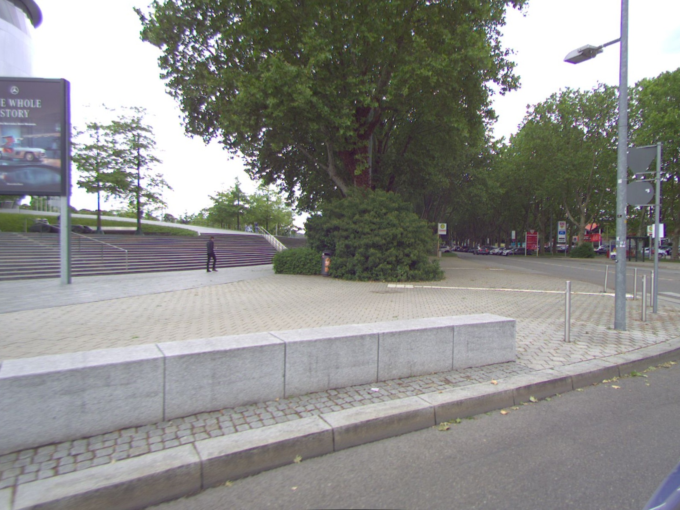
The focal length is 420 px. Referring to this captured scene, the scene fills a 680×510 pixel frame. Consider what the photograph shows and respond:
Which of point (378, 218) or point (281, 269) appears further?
point (281, 269)

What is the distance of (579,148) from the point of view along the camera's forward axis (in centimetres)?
5554

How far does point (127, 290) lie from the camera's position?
38.3ft

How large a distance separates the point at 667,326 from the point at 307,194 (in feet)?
114

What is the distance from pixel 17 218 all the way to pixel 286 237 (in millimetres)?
27970

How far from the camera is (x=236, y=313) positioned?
834 cm

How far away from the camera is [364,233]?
17.7 m

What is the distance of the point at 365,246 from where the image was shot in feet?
54.2

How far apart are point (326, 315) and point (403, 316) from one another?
1504 mm

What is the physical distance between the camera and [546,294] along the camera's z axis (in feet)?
40.9

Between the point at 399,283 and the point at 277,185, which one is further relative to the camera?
the point at 277,185

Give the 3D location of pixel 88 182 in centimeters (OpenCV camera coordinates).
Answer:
(-1938, -541, 3332)

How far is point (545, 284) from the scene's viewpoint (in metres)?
15.3

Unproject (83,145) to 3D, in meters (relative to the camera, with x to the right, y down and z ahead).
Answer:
(-22.34, -9.19, 37.66)

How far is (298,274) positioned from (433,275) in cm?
563

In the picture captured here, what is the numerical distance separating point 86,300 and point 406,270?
34.6 feet

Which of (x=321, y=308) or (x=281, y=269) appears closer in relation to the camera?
(x=321, y=308)

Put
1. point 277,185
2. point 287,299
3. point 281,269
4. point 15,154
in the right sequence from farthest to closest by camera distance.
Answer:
point 277,185
point 281,269
point 15,154
point 287,299

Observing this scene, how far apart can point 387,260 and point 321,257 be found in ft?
9.46

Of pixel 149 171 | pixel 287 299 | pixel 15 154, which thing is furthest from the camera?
pixel 149 171

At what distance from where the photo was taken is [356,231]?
17769 millimetres

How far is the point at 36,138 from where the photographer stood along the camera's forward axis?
1380 cm

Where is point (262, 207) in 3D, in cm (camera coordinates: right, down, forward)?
(-1415, -843, 7846)
